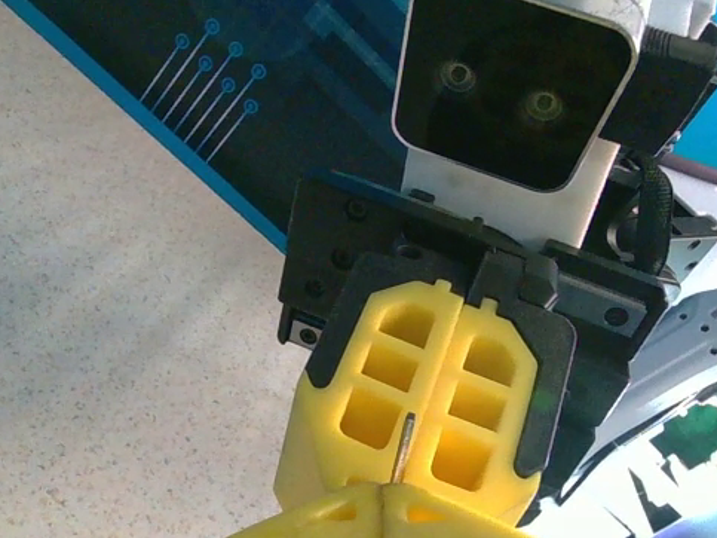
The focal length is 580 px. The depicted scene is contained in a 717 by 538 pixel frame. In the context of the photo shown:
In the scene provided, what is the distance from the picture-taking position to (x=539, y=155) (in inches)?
5.23

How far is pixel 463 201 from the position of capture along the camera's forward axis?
16.0 cm

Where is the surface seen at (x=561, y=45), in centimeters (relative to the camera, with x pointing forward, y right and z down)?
(11.2, 3.9, -4.3)

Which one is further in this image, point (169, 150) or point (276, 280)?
point (169, 150)

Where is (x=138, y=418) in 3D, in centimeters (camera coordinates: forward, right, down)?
(40.1, -15.3, 10.4)

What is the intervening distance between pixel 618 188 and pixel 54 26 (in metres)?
0.76

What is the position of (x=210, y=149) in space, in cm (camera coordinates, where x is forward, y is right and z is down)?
(77.0, -19.4, -15.5)

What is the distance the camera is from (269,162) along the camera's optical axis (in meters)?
0.76

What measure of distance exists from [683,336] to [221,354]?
1.230ft

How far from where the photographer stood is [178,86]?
2.457 feet

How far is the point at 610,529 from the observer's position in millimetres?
867

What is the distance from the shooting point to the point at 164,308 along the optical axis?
0.50 meters

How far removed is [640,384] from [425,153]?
0.35 metres

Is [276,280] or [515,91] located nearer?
[515,91]

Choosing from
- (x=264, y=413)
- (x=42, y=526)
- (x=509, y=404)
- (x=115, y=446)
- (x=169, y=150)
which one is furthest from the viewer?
(x=169, y=150)

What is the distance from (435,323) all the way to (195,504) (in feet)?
1.06

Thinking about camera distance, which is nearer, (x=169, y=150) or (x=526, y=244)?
(x=526, y=244)

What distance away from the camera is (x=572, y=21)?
0.11 meters

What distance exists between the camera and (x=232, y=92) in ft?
2.43

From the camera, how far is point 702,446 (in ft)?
4.30

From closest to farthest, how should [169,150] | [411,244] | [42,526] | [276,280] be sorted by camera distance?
[411,244] → [42,526] → [276,280] → [169,150]

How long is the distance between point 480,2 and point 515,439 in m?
0.08

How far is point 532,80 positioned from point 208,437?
38.3cm
